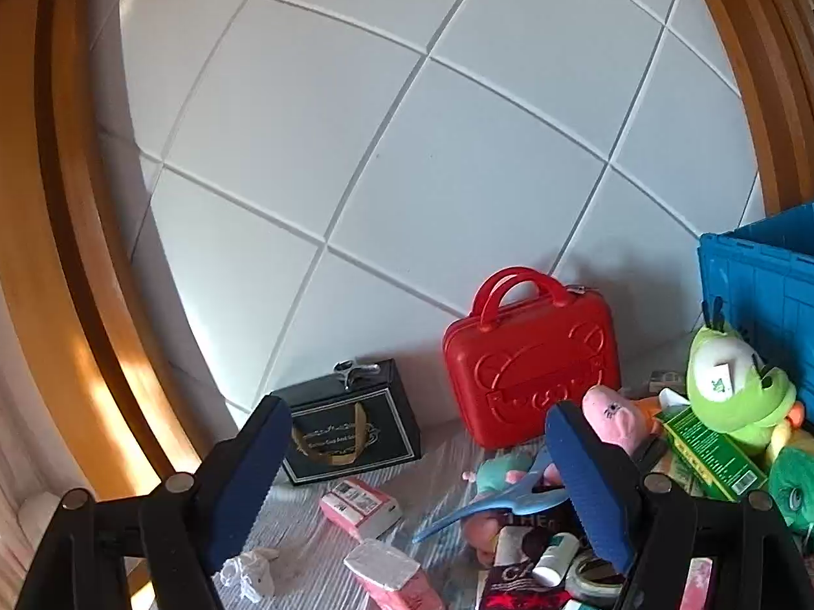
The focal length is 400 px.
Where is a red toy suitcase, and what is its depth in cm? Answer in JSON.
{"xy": [529, 364], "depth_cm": 61.2}
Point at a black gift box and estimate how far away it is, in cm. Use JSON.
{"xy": [351, 429], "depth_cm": 69.7}
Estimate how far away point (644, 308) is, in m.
0.781
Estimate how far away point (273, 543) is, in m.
0.570
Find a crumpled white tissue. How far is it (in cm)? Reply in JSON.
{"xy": [251, 570], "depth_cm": 47.1}
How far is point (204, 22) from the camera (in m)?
0.623
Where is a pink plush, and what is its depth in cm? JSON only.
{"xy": [617, 422], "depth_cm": 44.1}
